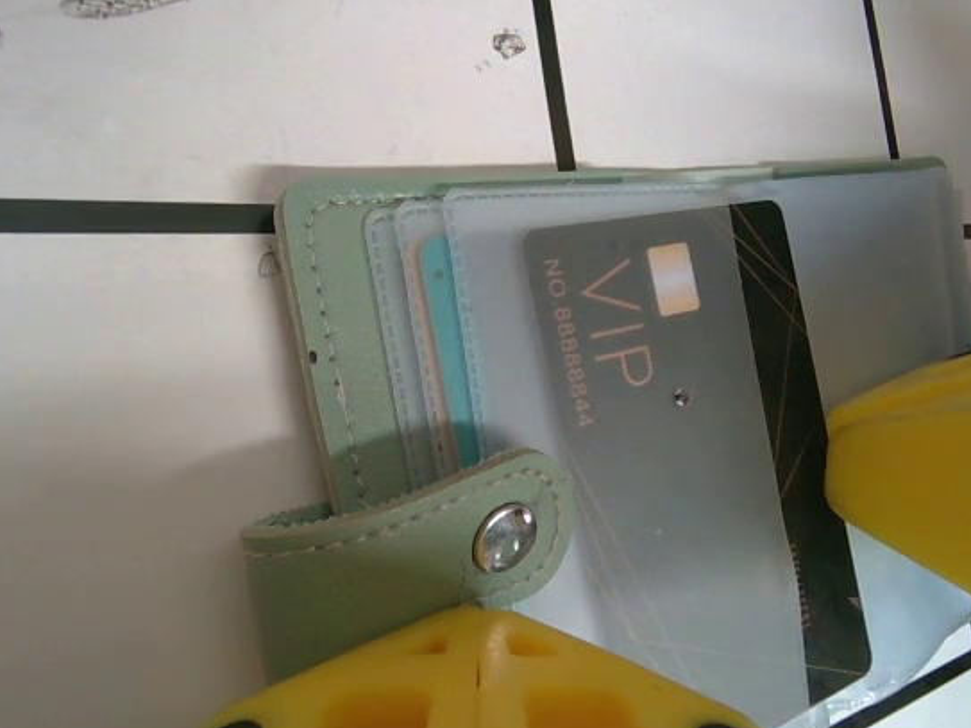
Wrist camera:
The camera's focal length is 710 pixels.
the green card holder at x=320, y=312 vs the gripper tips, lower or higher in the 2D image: higher
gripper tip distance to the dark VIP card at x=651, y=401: 4.5 centimetres
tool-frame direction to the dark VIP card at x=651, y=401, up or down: up
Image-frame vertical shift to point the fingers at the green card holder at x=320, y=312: up
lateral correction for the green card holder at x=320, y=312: 2.0 centimetres left
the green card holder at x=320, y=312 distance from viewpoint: 9.0 centimetres
